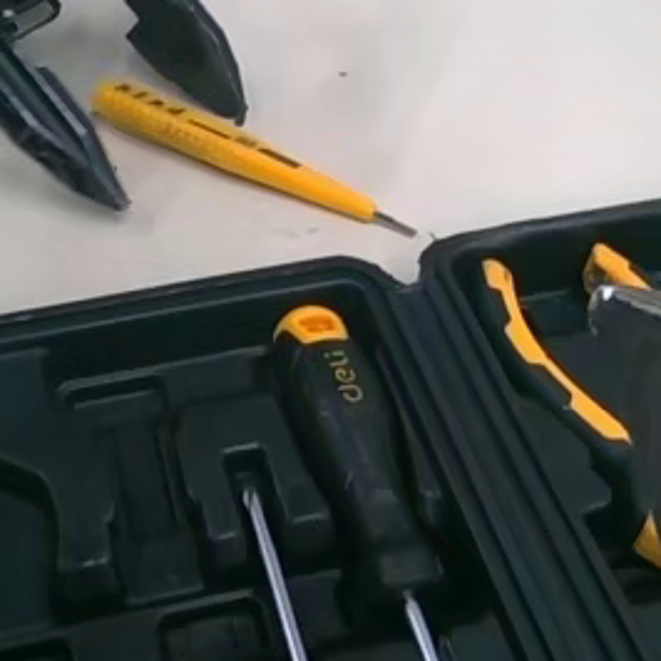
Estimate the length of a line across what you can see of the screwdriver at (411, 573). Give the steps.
Real size ≈ 1.7 cm
Endpoints: (368, 588), (441, 564)
Size in the image = sqrt((441 - 368)^2 + (588 - 564)^2) = 77 px
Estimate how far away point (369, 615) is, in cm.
21.1
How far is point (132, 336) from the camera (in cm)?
25.9
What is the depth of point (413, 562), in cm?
21.2
